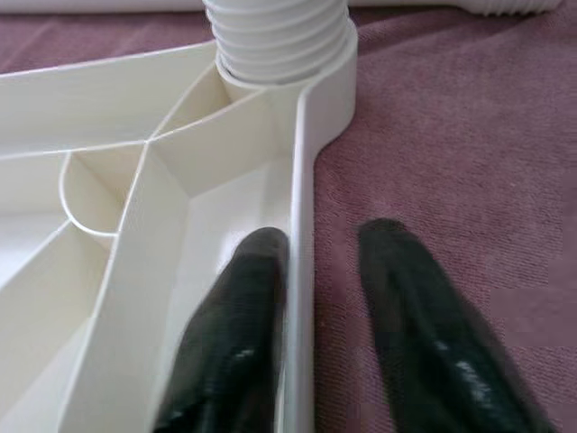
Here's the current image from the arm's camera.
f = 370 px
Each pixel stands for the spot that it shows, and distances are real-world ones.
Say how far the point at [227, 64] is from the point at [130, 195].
approx. 58 mm

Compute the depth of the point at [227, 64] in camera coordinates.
approx. 132 mm

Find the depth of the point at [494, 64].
approx. 152 mm

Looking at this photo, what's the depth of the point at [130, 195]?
approx. 127 mm

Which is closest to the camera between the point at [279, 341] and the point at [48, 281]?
the point at [279, 341]

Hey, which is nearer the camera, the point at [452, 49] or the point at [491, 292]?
the point at [491, 292]

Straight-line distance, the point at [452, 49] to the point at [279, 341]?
approx. 152 mm

